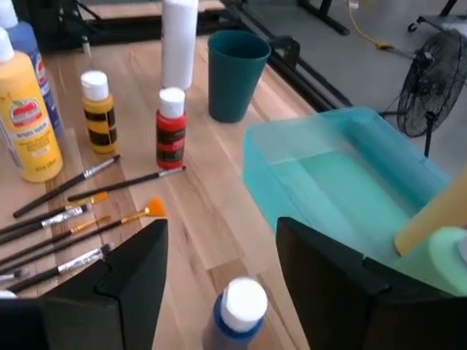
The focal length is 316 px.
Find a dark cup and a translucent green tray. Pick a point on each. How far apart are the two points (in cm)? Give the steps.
Dark cup: pixel (233, 75), depth ≈ 39.5 cm
Translucent green tray: pixel (337, 184), depth ≈ 40.0 cm
Difference in the image plane ≈ 19.2 cm
Depth difference = 40.0 - 39.5 = 0.5 cm
Straight-line distance = √(difference in the image plane² + depth difference²) = √(19.2² + 0.5²) = 19.2 cm
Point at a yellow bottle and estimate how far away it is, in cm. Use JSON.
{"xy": [21, 111], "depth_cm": 28.8}
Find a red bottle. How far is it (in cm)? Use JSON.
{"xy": [170, 129], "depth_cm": 34.3}
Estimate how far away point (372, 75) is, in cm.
237.8
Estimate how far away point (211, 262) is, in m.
0.31
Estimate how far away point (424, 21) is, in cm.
296.4
